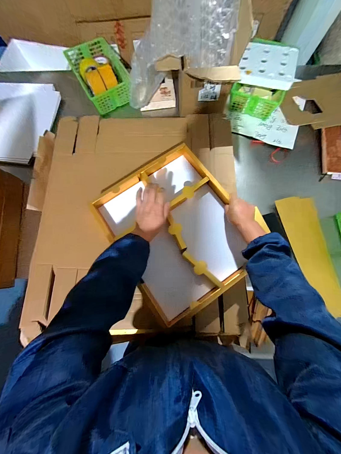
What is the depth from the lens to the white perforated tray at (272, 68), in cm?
70.0
